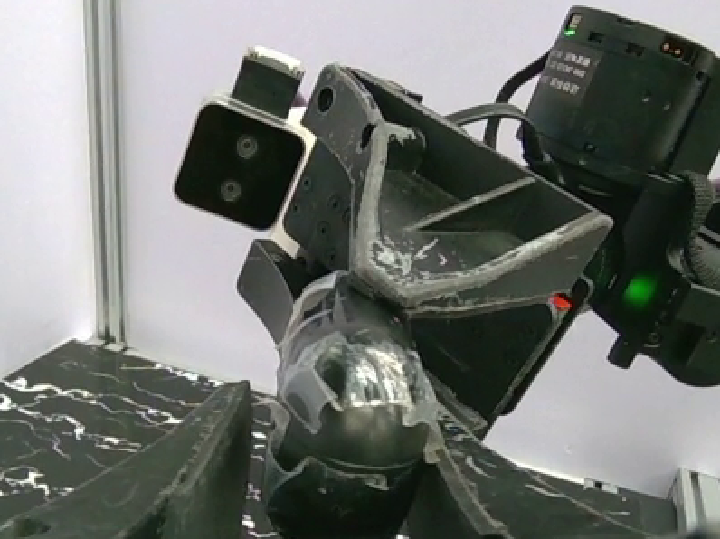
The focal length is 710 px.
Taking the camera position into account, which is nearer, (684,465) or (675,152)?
(675,152)

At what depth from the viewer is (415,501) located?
12.1 centimetres

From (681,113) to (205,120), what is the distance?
0.17 metres

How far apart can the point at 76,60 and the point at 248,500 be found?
21.05 inches

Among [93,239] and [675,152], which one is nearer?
[675,152]

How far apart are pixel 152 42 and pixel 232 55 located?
0.334 feet

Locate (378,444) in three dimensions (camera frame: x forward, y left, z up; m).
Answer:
(0.104, -0.003, -0.026)

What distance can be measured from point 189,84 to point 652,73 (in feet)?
2.17

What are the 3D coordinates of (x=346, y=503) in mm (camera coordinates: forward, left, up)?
(105, 2, -35)

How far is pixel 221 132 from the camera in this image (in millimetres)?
261

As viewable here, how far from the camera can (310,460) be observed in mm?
104

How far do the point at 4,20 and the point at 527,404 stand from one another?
0.69 metres

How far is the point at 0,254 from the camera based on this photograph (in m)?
0.76

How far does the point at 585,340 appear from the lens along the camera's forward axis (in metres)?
0.77

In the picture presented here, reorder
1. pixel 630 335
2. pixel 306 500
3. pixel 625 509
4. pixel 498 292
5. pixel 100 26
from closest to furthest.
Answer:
pixel 306 500 < pixel 498 292 < pixel 630 335 < pixel 625 509 < pixel 100 26

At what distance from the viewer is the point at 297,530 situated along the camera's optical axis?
0.357 ft

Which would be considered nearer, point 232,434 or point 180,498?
point 180,498

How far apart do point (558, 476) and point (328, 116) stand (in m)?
0.66

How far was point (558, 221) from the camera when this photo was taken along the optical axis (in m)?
0.19

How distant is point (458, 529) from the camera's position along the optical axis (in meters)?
0.09

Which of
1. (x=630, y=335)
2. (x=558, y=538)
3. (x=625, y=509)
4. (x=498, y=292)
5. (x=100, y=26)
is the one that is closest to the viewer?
(x=558, y=538)

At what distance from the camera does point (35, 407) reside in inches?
29.39

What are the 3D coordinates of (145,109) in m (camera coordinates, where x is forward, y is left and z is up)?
(0.845, 0.257, 0.191)
